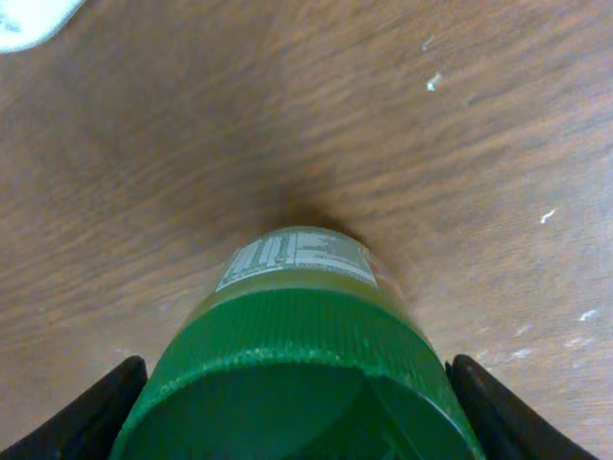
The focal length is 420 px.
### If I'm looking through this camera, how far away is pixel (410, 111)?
12.3 centimeters.

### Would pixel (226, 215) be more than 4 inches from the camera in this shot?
Yes.

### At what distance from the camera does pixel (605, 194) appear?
11.5 centimeters.

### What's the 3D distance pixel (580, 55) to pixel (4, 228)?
25.3 centimeters.

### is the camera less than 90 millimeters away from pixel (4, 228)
No.

